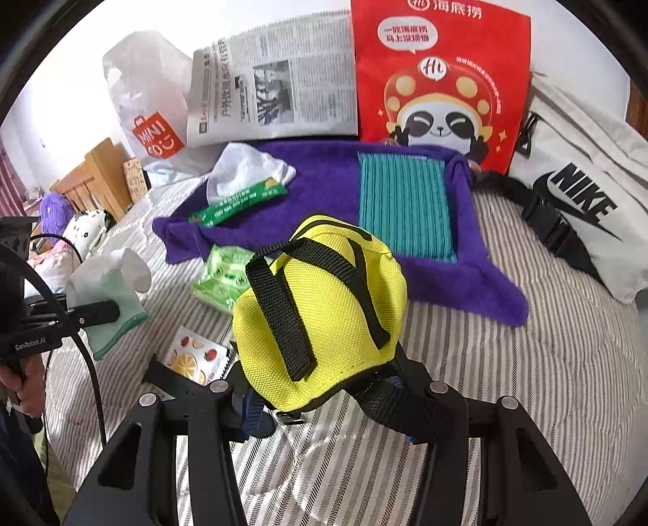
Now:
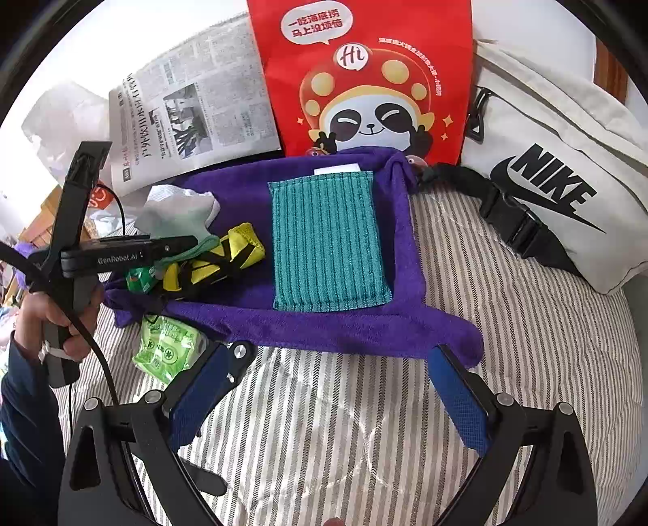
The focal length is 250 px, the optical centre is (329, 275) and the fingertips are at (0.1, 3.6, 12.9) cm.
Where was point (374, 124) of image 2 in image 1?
[443, 128]
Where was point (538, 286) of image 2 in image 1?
[567, 281]
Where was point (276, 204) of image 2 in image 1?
[365, 171]
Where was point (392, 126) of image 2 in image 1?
[457, 132]
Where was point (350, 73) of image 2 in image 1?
[429, 81]
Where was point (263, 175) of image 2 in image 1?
[340, 154]
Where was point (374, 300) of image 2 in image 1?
[442, 258]
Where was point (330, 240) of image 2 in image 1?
[410, 206]
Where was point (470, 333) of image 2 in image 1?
[519, 298]
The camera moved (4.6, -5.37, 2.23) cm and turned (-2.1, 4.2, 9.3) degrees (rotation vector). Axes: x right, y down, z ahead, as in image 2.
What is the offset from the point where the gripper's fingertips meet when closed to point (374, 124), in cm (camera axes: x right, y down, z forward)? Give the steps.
Match in image 1: (443, 128)
Lens distortion: too large to triangulate
Estimated depth ≈ 24.0 cm
Right of the camera ≈ 5.0 cm
Down from the camera ≈ -16.9 cm
Offset = (right, down, depth) - fingertips = (5.0, -16.9, 24.0) - (0.1, 3.6, 12.9) = (4.9, -20.5, 11.1) cm
Would closing now pinch that exact spot? no
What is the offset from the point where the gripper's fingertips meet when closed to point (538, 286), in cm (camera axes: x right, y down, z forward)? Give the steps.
Match in image 1: (567, 281)
Lens distortion: too large to triangulate
Estimated depth ≈ 17.9 cm
Right of the camera ≈ 20.4 cm
Down from the camera ≈ 1.1 cm
Offset = (right, down, depth) - fingertips = (20.4, 1.1, 17.9) - (0.1, 3.6, 12.9) = (20.3, -2.5, 5.0) cm
Would closing now pinch that exact spot? no
